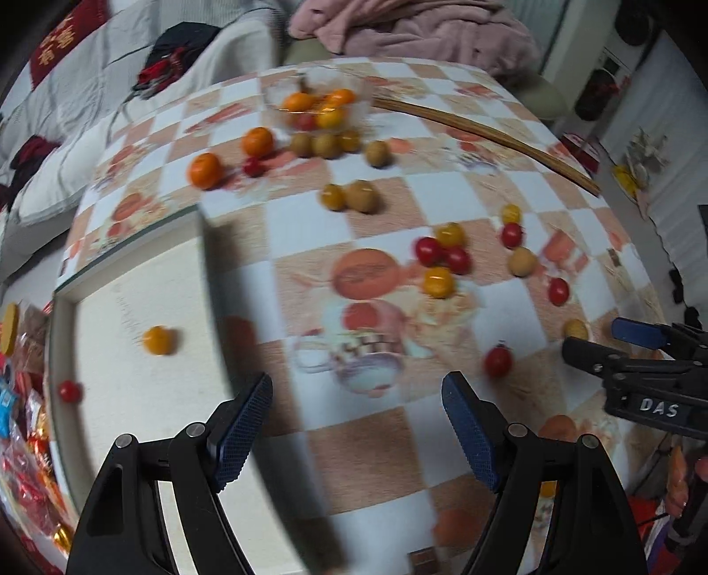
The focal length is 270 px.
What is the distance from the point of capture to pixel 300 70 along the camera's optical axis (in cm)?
32.9

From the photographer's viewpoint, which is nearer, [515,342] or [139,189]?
[515,342]

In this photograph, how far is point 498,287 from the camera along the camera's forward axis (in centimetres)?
20.1

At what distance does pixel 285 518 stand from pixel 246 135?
32.9 cm

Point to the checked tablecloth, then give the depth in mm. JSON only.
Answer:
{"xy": [310, 230], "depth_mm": 215}

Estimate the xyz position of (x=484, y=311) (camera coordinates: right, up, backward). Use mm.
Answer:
(98, -7, -193)

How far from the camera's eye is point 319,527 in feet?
0.441

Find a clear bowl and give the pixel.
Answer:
[317, 100]

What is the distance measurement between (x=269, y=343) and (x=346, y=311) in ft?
0.192

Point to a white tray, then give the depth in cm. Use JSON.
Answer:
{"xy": [133, 283], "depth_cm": 19.0}

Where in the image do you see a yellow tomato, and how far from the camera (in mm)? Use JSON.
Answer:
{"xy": [158, 339], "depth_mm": 156}

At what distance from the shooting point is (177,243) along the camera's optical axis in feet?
0.672

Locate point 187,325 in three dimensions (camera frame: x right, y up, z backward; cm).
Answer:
(-12.8, -1.8, -17.8)

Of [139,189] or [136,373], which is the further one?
[139,189]

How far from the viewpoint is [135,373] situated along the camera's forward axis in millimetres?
160

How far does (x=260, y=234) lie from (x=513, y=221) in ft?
0.731

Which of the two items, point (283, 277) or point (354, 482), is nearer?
point (354, 482)

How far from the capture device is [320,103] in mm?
260

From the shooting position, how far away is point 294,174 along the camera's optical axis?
0.241 meters

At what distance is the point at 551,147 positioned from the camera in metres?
0.293

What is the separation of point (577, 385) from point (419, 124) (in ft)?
1.089
